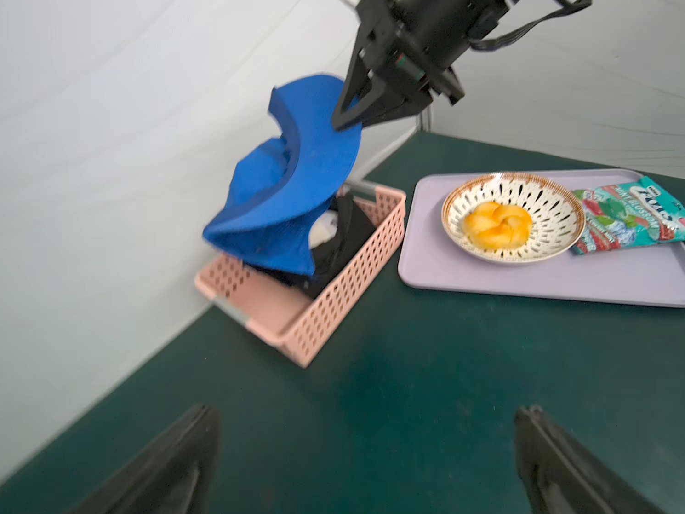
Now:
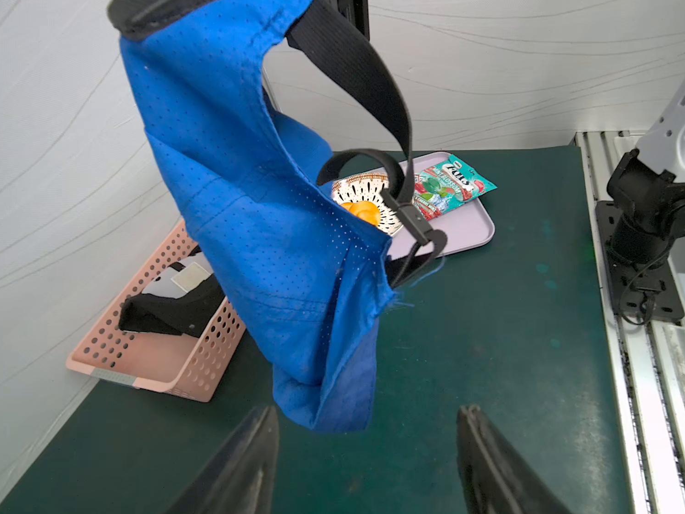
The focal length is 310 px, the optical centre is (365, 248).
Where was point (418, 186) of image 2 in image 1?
[592, 205]
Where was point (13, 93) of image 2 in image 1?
[212, 15]
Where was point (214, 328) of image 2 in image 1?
[329, 296]
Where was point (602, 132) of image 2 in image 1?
out of view
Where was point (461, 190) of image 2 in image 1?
[660, 226]
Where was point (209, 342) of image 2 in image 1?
[321, 308]
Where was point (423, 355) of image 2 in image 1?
[569, 422]
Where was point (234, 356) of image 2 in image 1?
[334, 332]
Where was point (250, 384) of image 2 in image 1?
[348, 367]
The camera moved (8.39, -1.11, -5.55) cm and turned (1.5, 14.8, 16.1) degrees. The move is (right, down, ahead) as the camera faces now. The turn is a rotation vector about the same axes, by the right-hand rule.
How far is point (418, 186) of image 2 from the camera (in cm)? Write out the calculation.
Match in image 1: (592, 205)
Lens distortion: small
With the camera's turn undone = (592, 205) rotated by (-1.5, -14.8, -16.1) degrees = (471, 175)
Parallax in x = 471 - 418 = 53 px
Pixels from centre = 471 - 365 = 106 px
Depth = (focal length × move right - pixels from centre × move ahead) / parallax = (310 × 8.39 - 106 × (-5.55)) / 53 = (2600.9 - (-588.3)) / 53 = 3189.2 / 53 = 60.2 cm
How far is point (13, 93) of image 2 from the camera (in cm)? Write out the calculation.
Match in image 1: (212, 15)
Lens distortion: small, but non-square pixels can throw off triangulation
Depth by eye ≈ 40.3 cm
